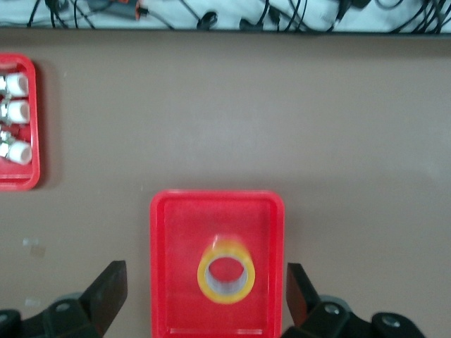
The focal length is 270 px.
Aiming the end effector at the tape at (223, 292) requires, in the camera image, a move down.
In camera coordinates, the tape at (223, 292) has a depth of 534 millimetres.
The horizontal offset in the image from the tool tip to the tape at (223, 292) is 6 millimetres to the right.
